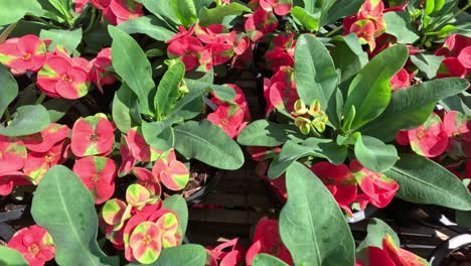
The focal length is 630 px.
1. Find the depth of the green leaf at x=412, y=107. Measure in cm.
65.7 centimeters.
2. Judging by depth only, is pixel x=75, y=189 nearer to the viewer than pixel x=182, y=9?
Yes.
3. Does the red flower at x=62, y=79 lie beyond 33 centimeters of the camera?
Yes.
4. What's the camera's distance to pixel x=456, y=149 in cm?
68.5 centimeters.
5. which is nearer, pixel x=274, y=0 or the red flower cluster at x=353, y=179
The red flower cluster at x=353, y=179.
